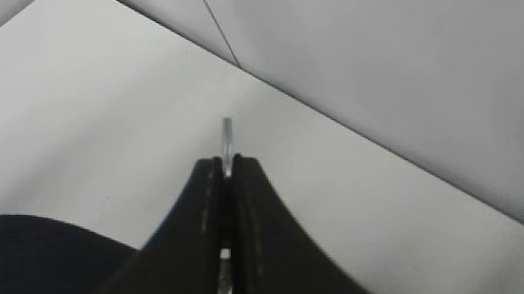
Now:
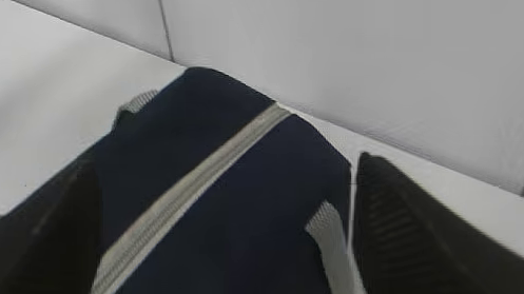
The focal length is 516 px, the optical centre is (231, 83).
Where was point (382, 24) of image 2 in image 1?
[503, 23]
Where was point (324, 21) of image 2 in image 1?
[390, 13]
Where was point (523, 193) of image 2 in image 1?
out of view
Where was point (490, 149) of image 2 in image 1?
out of view
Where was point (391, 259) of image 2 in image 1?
on the gripper
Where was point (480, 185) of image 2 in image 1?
out of view
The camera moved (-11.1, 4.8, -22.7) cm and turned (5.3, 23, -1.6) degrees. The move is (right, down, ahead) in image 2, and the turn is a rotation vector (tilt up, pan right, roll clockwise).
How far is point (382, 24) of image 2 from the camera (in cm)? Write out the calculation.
In image 1: (503, 23)
Lens distortion: small
With the camera's turn undone = (503, 23) rotated by (-5.3, -23, 1.6) degrees = (274, 80)
Shift in x = 274 - 382 = -108 px
Pixels from centre = 274 - 231 = 43 px
Depth = (focal length · move right - pixels from centre · move ahead) / shift = (516 · (-11.1) - 43 · (-22.7)) / (-108) = (-5727.6 - (-976.1)) / (-108) = -4751.5 / (-108) = 44.0 cm
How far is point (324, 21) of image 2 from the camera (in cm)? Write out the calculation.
In image 1: (390, 13)
Lens distortion: small
With the camera's turn undone = (390, 13) rotated by (-5.3, -23, 1.6) degrees = (179, 65)
Shift in x = 179 - 324 = -145 px
Pixels from centre = 179 - 231 = -52 px
Depth = (focal length · move right - pixels from centre · move ahead) / shift = (516 · (-11.1) - (-52) · (-22.7)) / (-145) = (-5727.6 - 1180.4) / (-145) = -6908 / (-145) = 47.6 cm
